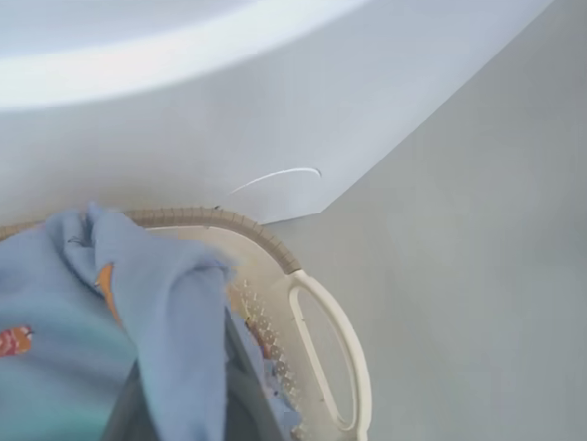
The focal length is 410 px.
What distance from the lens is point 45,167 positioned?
0.18 meters

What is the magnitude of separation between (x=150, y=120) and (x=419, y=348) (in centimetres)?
41.1

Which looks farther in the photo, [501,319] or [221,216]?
[501,319]

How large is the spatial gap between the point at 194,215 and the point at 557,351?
1.833 feet

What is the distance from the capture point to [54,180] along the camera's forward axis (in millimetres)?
194

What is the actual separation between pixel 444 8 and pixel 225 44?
111mm

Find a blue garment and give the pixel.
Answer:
[31,337]

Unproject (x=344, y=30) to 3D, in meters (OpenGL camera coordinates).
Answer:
(0.022, 0.087, -0.200)

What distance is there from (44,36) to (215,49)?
0.07 meters

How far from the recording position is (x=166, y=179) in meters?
0.24

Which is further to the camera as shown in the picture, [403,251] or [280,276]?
[403,251]

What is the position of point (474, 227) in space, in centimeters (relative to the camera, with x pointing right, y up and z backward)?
(25.3, -1.2, -64.9)

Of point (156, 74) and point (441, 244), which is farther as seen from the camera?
point (441, 244)

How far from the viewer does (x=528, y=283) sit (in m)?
0.65

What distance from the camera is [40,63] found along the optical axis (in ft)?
0.48

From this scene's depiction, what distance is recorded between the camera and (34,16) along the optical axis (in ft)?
0.44

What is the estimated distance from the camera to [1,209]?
0.19 m

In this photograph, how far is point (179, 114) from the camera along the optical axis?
0.20 meters
